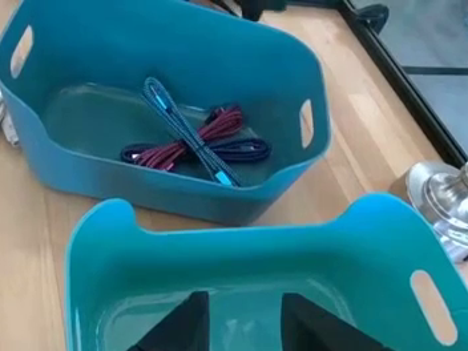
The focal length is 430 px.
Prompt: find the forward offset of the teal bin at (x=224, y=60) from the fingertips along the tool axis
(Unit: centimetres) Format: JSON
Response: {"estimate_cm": 40.2}

